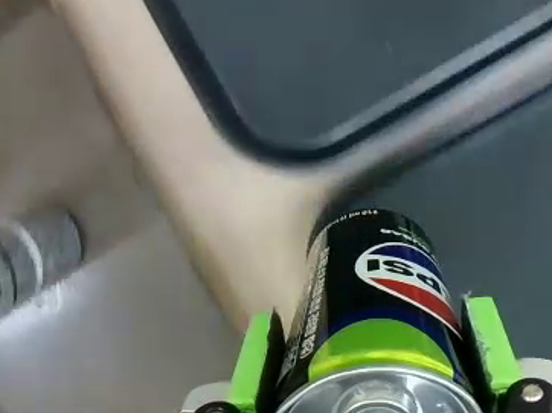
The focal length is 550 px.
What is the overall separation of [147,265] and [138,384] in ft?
0.31

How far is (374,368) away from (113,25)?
0.28m

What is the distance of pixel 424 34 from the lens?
290mm

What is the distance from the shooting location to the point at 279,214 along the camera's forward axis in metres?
0.33

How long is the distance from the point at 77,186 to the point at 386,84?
20.9 centimetres

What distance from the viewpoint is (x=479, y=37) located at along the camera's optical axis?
0.28 m

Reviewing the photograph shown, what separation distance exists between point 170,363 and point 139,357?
23 millimetres

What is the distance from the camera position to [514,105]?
289 millimetres

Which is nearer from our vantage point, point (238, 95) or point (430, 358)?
point (430, 358)

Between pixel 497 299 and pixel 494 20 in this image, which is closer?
pixel 494 20

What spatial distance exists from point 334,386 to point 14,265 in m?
0.22

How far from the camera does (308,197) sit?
12.83 inches

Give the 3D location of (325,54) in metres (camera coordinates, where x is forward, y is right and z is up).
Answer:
(0.303, 0.027, 0.086)

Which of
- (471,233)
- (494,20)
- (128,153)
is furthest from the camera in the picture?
(128,153)

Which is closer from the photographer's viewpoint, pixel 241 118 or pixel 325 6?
pixel 325 6

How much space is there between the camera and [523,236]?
0.30 metres

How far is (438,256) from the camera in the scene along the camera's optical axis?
0.32 metres

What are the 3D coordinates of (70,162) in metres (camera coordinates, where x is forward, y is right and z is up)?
(0.350, -0.137, 0.028)

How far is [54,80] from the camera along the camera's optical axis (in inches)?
13.37

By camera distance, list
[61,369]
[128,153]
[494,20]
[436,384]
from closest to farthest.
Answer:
[436,384], [494,20], [128,153], [61,369]

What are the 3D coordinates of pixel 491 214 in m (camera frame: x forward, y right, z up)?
(0.305, 0.125, -0.005)

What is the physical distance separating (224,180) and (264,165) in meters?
0.03

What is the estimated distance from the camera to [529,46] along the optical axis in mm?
280
